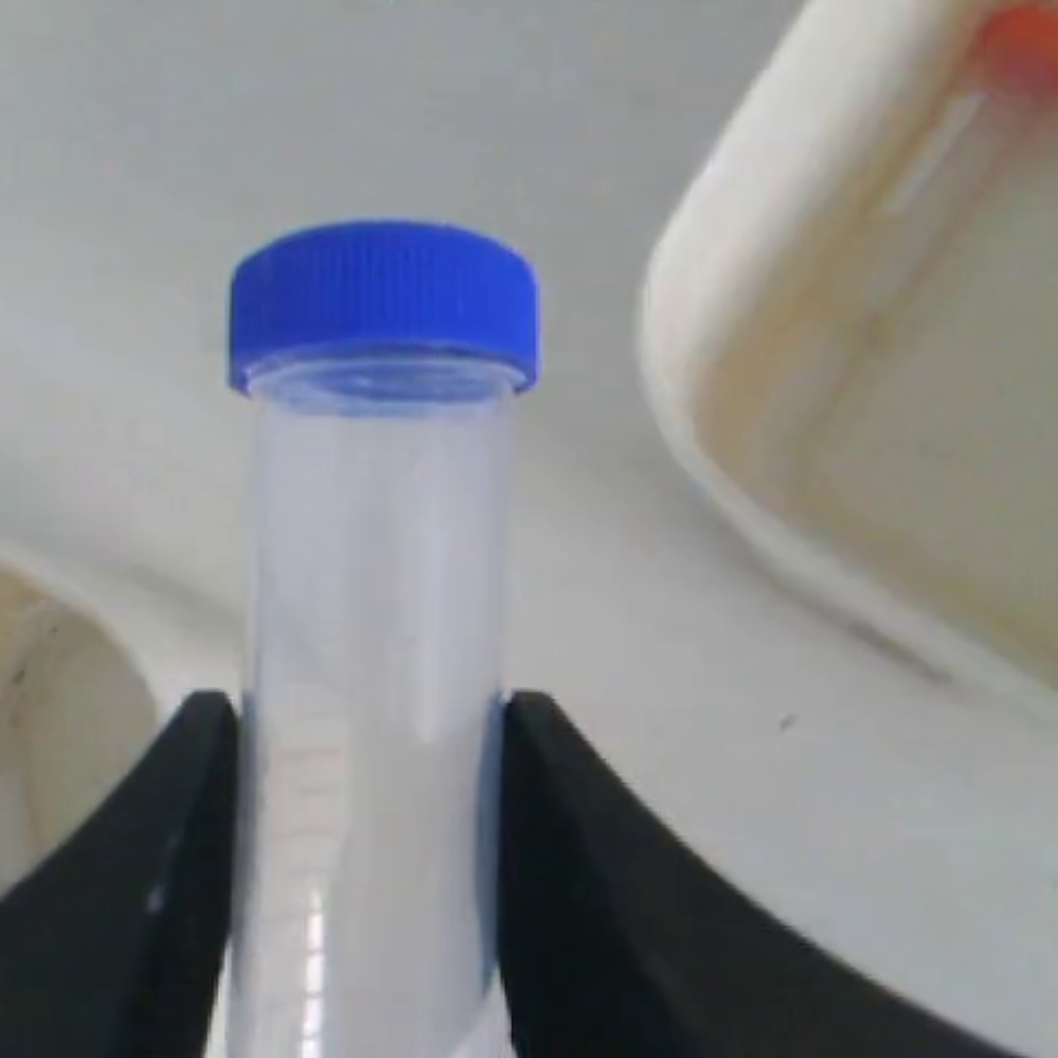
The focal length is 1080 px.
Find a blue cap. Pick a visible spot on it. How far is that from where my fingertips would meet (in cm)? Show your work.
Where the fingertips would meet: pixel (366, 771), depth ≈ 12.0 cm
Blue cap: pixel (358, 287), depth ≈ 9.5 cm
Ahead = object depth - fingertip depth = 9.5 - 12.0 = -2.5 cm
Right of the fingertips ≈ -0.1 cm
Down from the fingertips ≈ -4.9 cm
Total distance = sqrt(ahead^2 + right^2 + down^2) = sqrt((-2.5)^2 + (-0.1)^2 + (-4.9)^2) = 5.5 cm
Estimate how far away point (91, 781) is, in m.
0.393
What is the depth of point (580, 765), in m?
0.095
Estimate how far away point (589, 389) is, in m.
0.367
